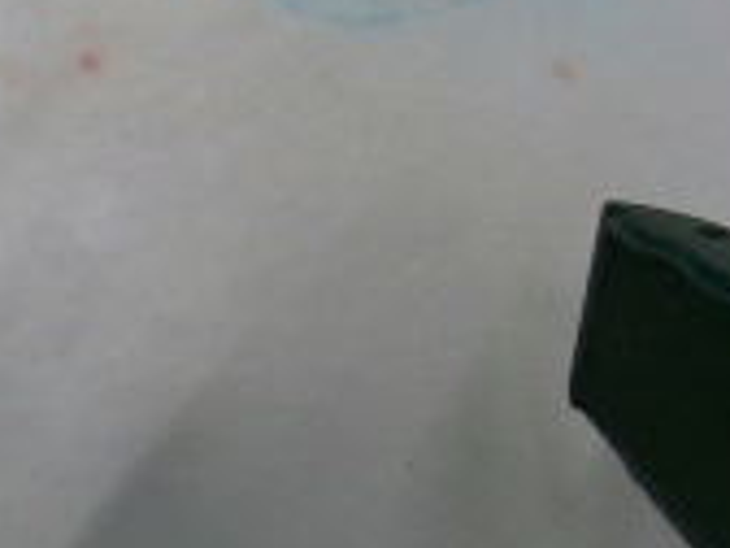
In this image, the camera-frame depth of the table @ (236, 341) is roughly 0.124 m.
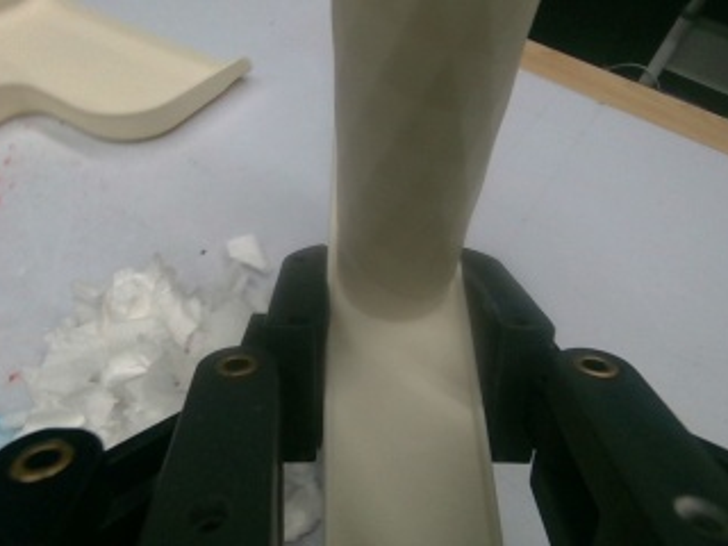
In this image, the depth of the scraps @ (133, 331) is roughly 0.154 m.
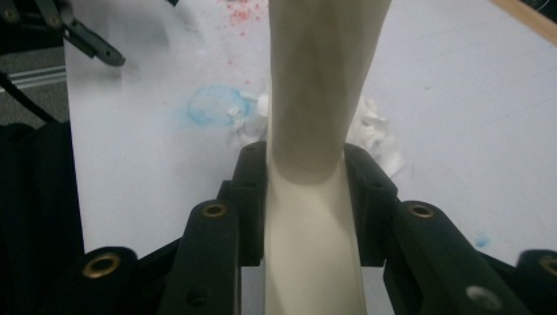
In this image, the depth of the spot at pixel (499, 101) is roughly 0.265 m.
